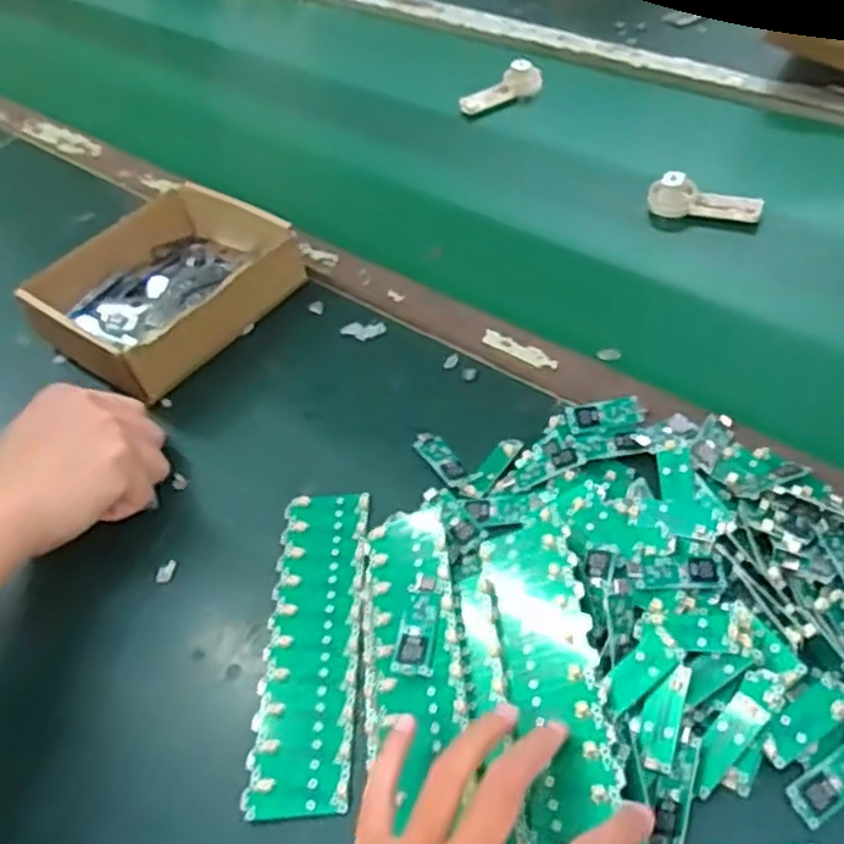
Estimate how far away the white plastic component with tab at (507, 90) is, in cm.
83.4
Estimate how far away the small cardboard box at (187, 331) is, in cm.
63.2
